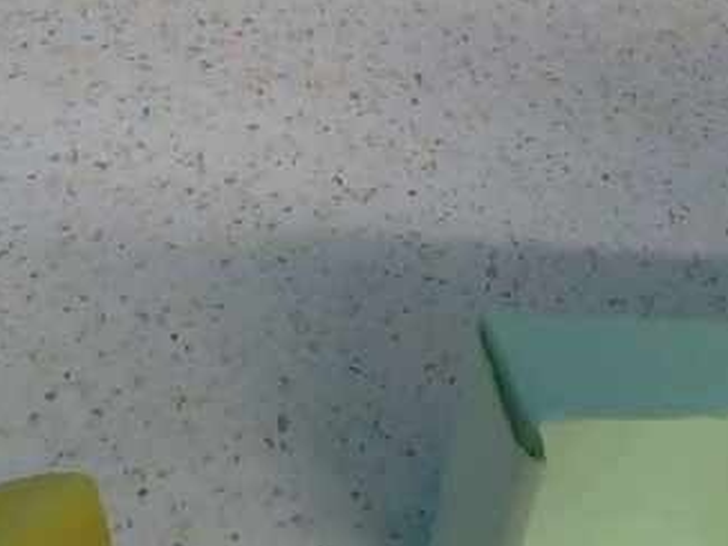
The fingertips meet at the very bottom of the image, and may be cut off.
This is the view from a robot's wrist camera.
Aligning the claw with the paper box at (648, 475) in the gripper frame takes 0.045 meters right and 0.086 meters down.
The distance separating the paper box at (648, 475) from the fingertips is 0.136 meters.
